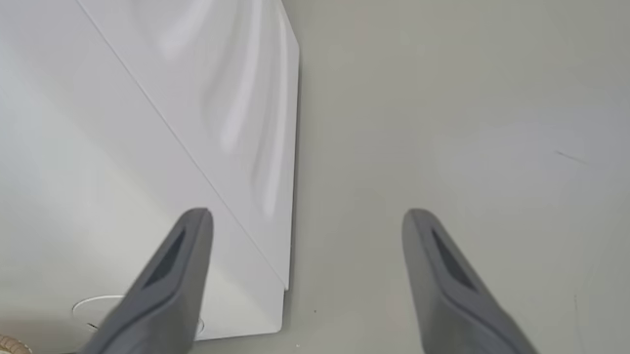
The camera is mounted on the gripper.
[request] Ranking the spot at pixel 222,10 and the spot at pixel 554,103 by distance from the camera, which comes out farther?
A) the spot at pixel 222,10 B) the spot at pixel 554,103
[reply] B)
[request] How far is it from the spot at pixel 543,20 over to the spot at pixel 282,309?
A) 765 millimeters B) 416 millimeters
[reply] B)
[request] Which is the more faraway one, the spot at pixel 103,206 or the spot at pixel 580,80?
A) the spot at pixel 580,80 B) the spot at pixel 103,206
[reply] A)
